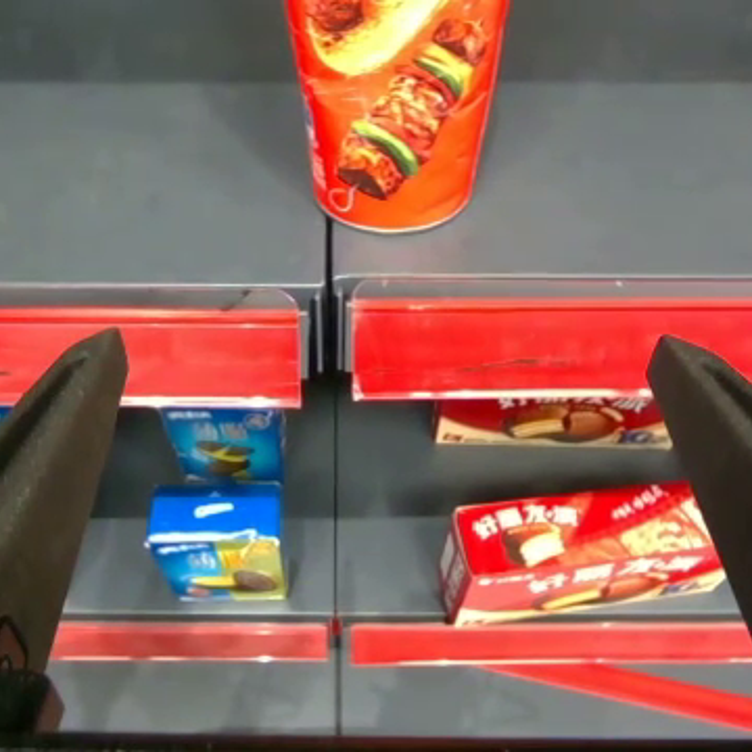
### Which of the orange box at x=395, y=55 and the red box at x=548, y=554 is at the front, depth-wise?
the orange box

### Jaw opening for the blue box at x=214, y=525?
8.8 centimetres

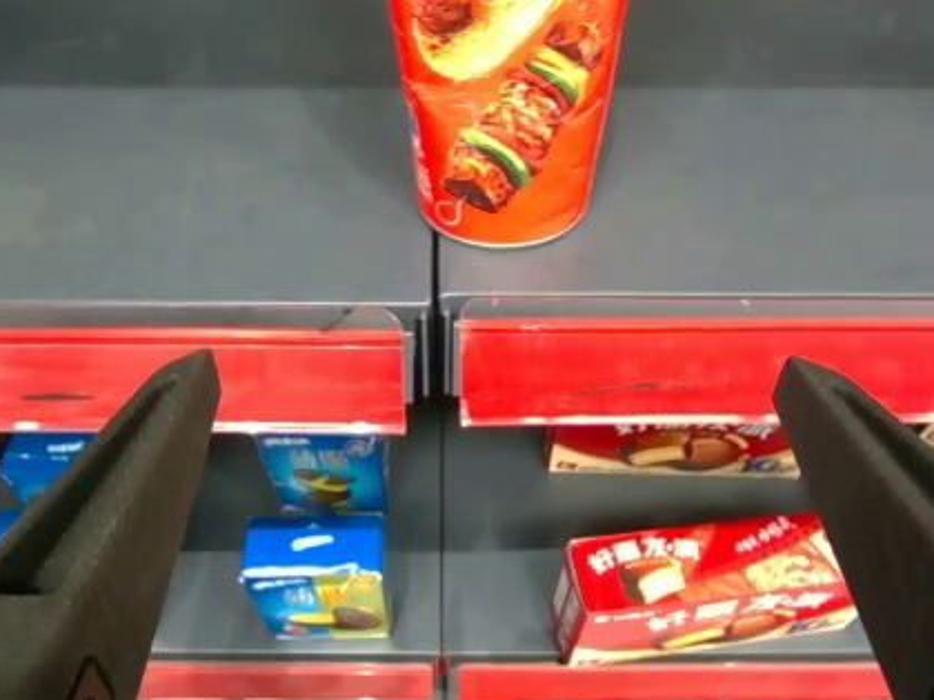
### Which of the red can at x=505, y=58 and the red box at x=668, y=590 is at the front, depth-wise?
the red can

